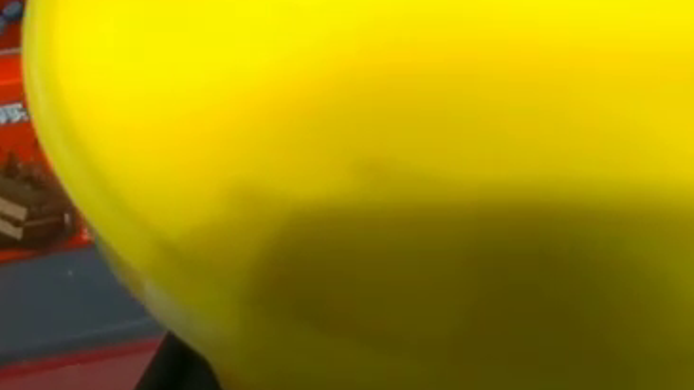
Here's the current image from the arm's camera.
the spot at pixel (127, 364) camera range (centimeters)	27
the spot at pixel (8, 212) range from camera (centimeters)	30
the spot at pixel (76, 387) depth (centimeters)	27
